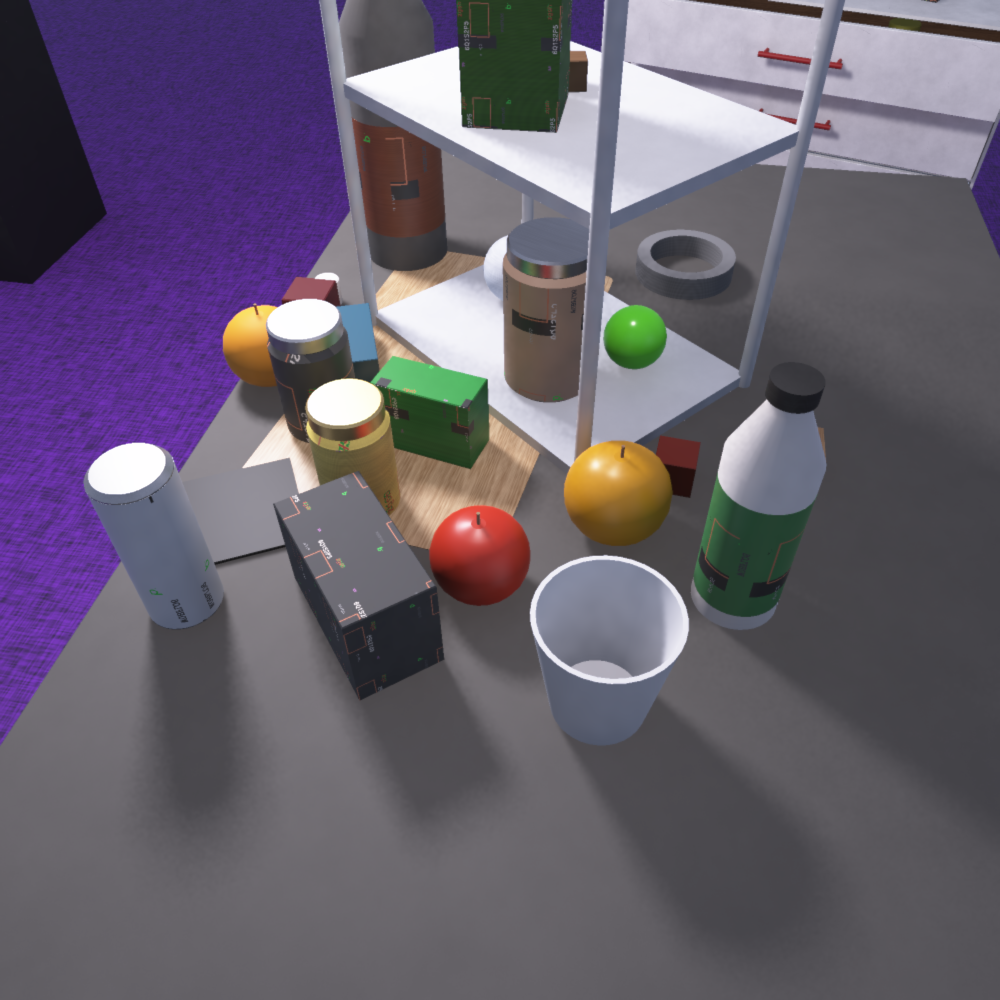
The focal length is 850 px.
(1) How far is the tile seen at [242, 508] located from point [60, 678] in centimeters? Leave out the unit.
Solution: 17.8
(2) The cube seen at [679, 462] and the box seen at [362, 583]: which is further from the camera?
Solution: cube
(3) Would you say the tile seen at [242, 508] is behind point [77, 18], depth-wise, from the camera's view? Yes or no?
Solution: no
